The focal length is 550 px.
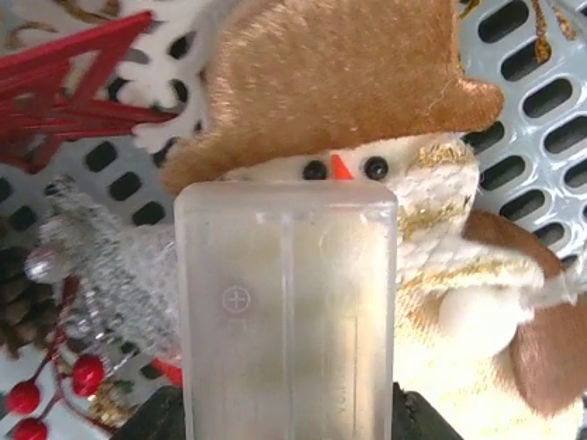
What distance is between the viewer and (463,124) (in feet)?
0.333

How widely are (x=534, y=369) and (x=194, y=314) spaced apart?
75 millimetres

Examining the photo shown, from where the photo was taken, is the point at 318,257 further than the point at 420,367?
No

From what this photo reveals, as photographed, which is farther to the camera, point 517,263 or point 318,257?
point 517,263

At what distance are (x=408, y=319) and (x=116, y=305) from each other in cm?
7.5

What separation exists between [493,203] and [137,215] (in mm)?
86

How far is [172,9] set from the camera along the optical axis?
10.1cm

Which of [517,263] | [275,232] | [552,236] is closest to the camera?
[275,232]

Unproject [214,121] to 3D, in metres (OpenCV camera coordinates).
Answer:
(-0.014, -0.018, 0.102)

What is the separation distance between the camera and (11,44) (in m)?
0.107

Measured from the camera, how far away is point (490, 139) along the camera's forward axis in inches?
4.78

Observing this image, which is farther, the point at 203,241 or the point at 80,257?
the point at 80,257

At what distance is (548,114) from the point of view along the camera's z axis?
118 mm

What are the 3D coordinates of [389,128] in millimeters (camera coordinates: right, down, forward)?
(17, -16, 100)

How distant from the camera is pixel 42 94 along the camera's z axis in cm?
9.9

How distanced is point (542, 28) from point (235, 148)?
0.066 meters

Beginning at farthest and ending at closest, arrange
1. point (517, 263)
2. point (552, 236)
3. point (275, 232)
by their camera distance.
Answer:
1. point (552, 236)
2. point (517, 263)
3. point (275, 232)

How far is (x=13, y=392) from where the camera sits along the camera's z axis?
5.26 inches

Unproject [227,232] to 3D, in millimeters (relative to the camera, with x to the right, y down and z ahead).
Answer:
(-10, 2, 82)

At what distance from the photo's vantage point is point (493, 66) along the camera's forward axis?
4.52 inches

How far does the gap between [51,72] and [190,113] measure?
3.2cm

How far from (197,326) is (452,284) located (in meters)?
0.054

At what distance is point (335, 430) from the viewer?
0.278ft
